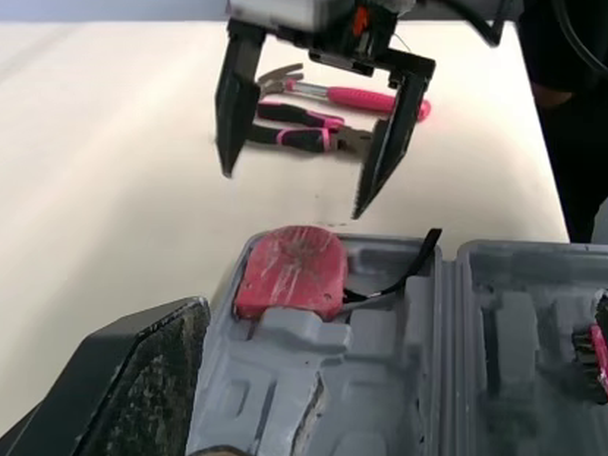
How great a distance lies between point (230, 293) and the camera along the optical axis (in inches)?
11.98

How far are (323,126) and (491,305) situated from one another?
240mm

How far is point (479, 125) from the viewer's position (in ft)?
1.53

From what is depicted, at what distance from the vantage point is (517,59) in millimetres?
563

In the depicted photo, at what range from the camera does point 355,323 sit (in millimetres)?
280

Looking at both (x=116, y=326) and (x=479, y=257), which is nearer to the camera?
(x=116, y=326)

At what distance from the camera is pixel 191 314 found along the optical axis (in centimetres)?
9.5

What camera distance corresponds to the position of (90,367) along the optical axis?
70 mm

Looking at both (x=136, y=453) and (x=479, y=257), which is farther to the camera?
(x=479, y=257)

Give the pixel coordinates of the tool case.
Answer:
[526, 387]

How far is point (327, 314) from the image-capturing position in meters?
0.29

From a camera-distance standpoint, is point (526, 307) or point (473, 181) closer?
point (526, 307)

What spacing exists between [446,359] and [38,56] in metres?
0.62

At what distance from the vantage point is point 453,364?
252 mm

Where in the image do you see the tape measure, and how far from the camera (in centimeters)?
(292, 270), 31.2 centimeters

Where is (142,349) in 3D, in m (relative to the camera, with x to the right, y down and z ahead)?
(-0.020, 0.015, 0.074)

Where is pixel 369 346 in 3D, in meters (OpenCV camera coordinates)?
(0.031, 0.055, 0.267)

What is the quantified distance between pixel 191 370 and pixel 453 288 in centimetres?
22.1

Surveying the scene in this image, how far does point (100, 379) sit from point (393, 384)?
0.20 m
